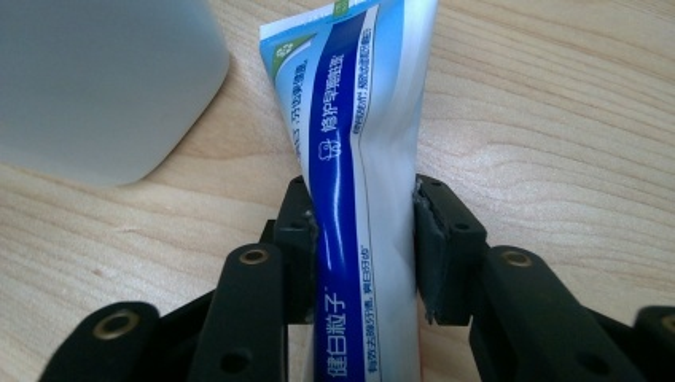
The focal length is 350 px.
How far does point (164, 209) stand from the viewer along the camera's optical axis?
0.383 ft

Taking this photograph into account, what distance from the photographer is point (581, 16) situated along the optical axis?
12.8 cm

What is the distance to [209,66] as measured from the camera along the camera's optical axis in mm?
108

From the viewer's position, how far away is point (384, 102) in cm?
7.7

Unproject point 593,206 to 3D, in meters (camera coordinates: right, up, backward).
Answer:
(0.086, -0.005, -0.115)

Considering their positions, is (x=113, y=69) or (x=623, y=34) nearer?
(x=113, y=69)

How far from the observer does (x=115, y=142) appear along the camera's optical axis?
0.093m

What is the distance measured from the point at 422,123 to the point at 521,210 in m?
0.044

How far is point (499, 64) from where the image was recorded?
0.125 m

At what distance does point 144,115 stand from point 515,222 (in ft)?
0.388

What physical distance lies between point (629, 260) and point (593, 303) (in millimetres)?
19

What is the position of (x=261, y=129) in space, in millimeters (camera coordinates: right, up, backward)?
(-26, 21, -121)

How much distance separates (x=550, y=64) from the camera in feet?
0.410

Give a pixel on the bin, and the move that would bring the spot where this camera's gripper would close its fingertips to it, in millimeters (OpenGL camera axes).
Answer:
(96,78), offset (-62, 31, 36)

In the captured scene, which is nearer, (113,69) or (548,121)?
(113,69)

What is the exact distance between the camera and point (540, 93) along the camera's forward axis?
0.123 meters

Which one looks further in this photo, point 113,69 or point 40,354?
point 40,354

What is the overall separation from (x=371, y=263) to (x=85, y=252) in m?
0.099
